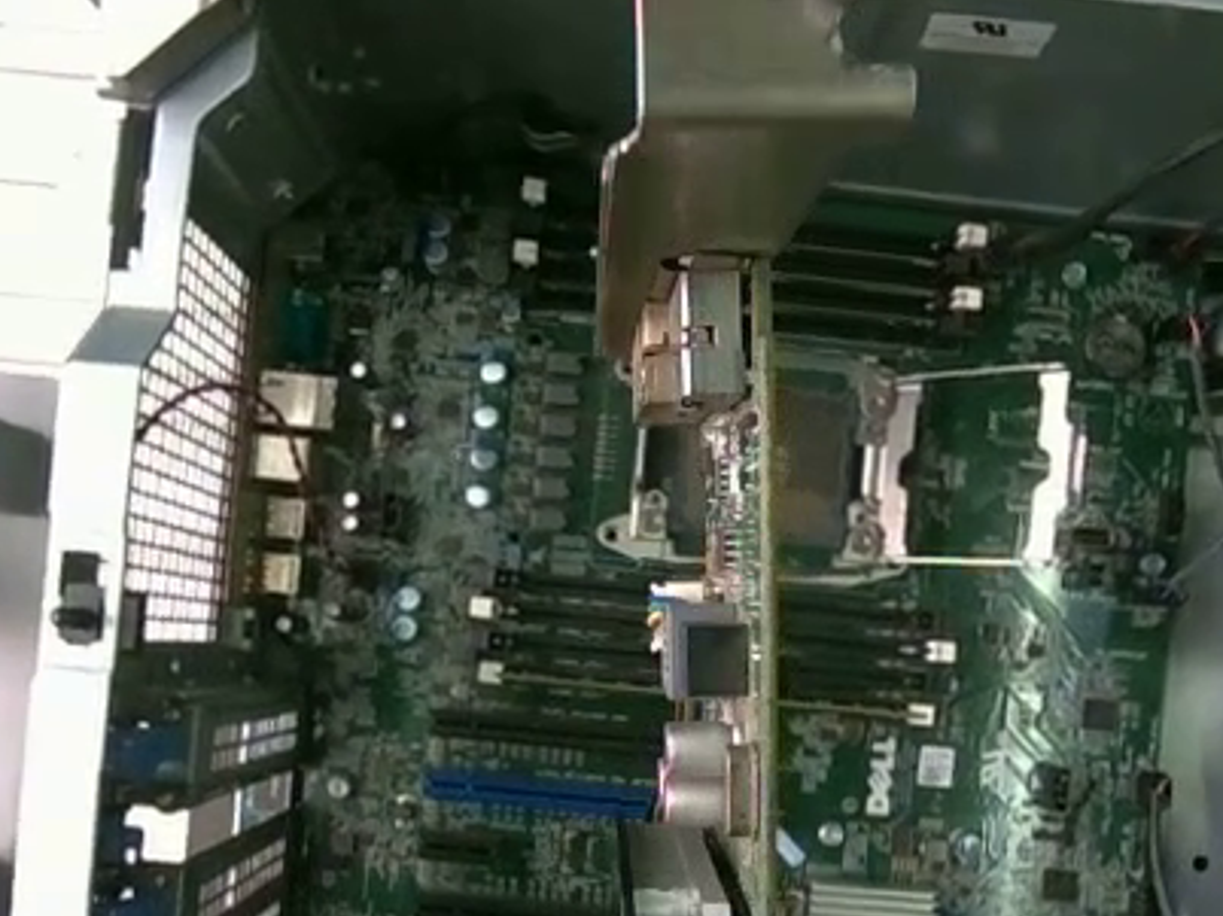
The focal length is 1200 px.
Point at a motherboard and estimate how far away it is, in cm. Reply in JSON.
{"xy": [482, 540], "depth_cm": 40.1}
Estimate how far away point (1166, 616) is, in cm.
40.3
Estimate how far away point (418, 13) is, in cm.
29.9
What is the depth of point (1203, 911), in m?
0.414
